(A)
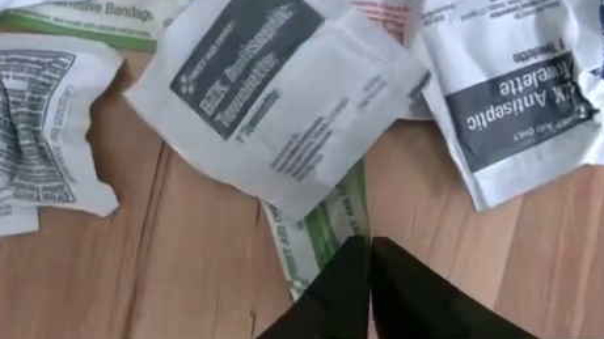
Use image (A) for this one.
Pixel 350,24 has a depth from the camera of 90 mm.
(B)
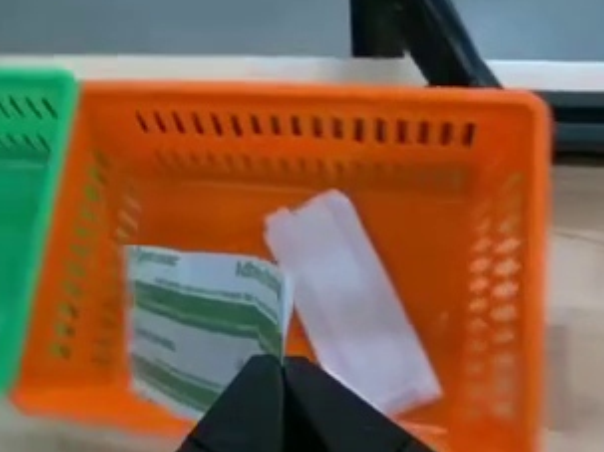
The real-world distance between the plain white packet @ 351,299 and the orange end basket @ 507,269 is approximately 54 mm.
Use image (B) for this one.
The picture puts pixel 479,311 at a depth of 225 mm.
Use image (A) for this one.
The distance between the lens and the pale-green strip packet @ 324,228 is 97 mm.
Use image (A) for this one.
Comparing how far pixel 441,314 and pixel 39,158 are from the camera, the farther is pixel 39,158.
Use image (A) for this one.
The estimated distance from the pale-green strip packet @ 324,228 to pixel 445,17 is 52 mm.
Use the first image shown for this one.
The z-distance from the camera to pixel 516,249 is 90 mm.
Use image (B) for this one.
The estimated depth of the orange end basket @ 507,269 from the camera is 206 mm.
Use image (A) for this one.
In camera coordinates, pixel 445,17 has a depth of 86 mm.
